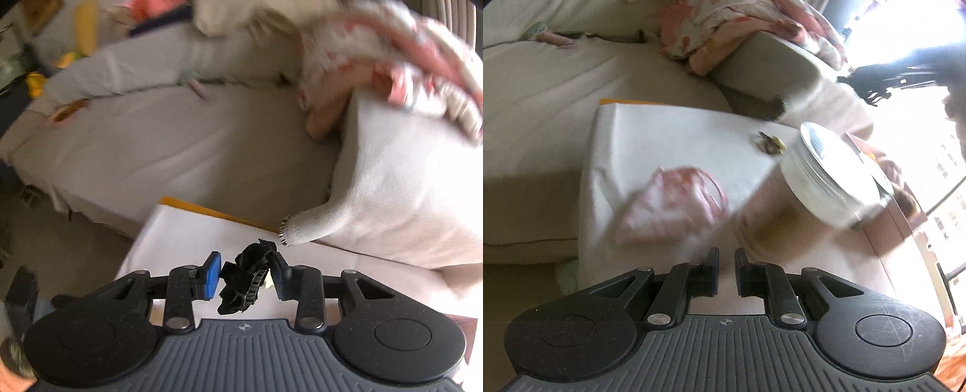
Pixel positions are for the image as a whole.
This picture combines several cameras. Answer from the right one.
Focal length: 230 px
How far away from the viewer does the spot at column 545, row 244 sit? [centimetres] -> 33.8 cm.
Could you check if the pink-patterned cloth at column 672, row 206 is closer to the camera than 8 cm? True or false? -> False.
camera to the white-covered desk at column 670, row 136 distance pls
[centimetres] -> 22.9 cm.
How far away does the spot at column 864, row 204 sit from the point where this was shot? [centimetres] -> 12.1 cm.
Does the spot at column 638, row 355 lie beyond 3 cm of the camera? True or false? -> True.
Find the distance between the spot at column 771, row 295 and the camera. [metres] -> 0.075 m.
